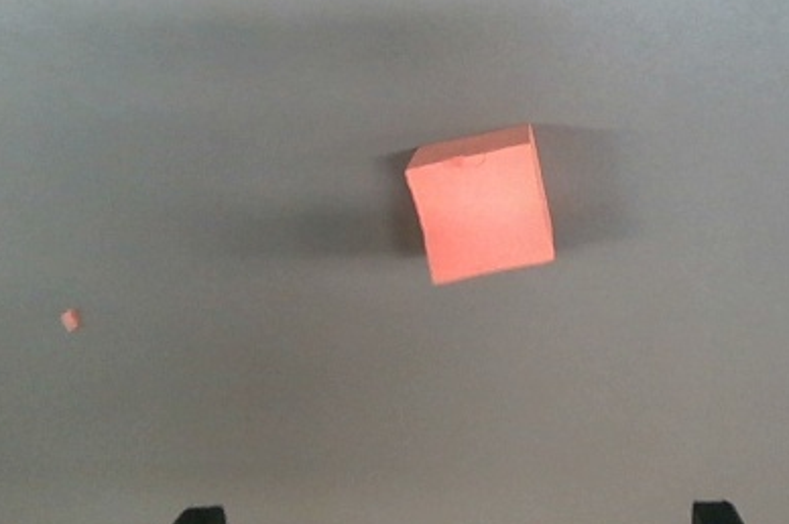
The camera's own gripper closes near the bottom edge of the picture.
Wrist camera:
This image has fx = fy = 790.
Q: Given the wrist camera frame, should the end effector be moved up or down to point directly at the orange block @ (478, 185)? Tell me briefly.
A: Shift up.
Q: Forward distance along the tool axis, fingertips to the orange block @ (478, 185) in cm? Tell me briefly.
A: Around 21.7 centimeters to go.
